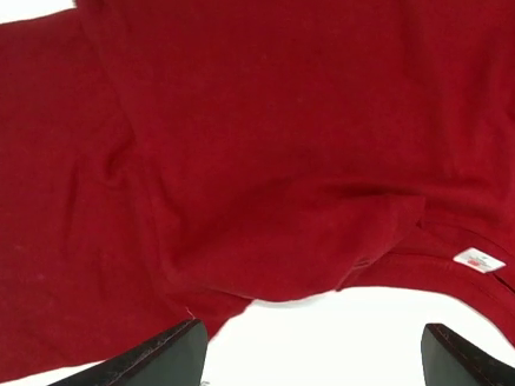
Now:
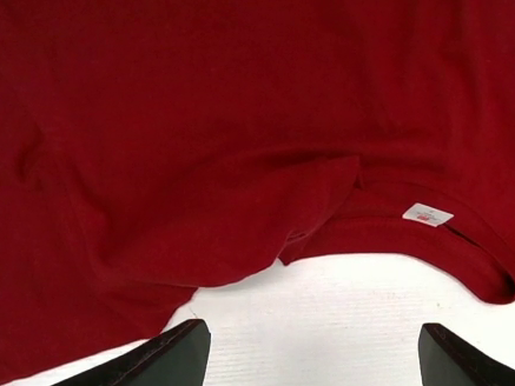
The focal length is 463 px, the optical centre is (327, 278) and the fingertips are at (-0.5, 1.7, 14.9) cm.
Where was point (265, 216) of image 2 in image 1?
[336, 241]
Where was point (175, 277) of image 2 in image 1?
[240, 287]
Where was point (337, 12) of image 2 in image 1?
[418, 63]
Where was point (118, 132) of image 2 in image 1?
[204, 145]
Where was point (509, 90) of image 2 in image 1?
out of view
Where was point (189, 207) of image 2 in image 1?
[264, 223]
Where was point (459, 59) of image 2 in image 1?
out of view
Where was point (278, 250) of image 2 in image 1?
[344, 274]
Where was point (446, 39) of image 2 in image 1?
[514, 101]
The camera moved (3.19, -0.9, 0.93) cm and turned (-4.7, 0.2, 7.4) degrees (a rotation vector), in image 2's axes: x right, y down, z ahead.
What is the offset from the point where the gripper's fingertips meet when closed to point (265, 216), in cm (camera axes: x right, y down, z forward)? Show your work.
In image 1: (336, 241)
Lens distortion: small
Corrected for the turn = (336, 241) rotated by (4.7, -0.2, -7.4) degrees = (327, 202)
Parallax in x = 327 - 265 = 62 px
Pixels from centre = 327 - 327 = 0 px
Depth = (focal length * move right - pixels from centre * move ahead) / parallax = (463 * 3.19 - 0 * 0.93) / 62 = (1476.97 - 0) / 62 = 1476.97 / 62 = 23.8 cm
Right of the camera = (x - centre x) * depth / focal length = (265 - 327) * 23.8 / 463 = -3.2 cm
Down from the camera = (y - centre y) * depth / focal length = (216 - 278) * 23.8 / 463 = -3.2 cm
Offset = (right, down, depth) - fingertips = (-3.2, -3.2, 23.8) - (-0.5, 1.7, 14.9) = (-2.7, -4.9, 8.9) cm
Is that point where the fingertips would close? no
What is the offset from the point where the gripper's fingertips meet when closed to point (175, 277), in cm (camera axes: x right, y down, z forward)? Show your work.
In image 1: (240, 287)
Lens distortion: small
Corrected for the turn = (240, 287) rotated by (4.7, -0.2, -7.4) degrees = (238, 260)
Parallax in x = 238 - 175 = 63 px
Pixels from centre = 238 - 327 = -89 px
Depth = (focal length * move right - pixels from centre * move ahead) / parallax = (463 * 3.19 - (-89) * 0.93) / 63 = (1476.97 - (-82.77)) / 63 = 1559.74 / 63 = 24.8 cm
Right of the camera = (x - centre x) * depth / focal length = (175 - 327) * 24.8 / 463 = -8.1 cm
Down from the camera = (y - centre y) * depth / focal length = (277 - 278) * 24.8 / 463 = -0.1 cm
Offset = (right, down, depth) - fingertips = (-8.1, -0.1, 24.8) - (-0.5, 1.7, 14.9) = (-7.6, -1.8, 9.9) cm
Is that point where the fingertips would close? no
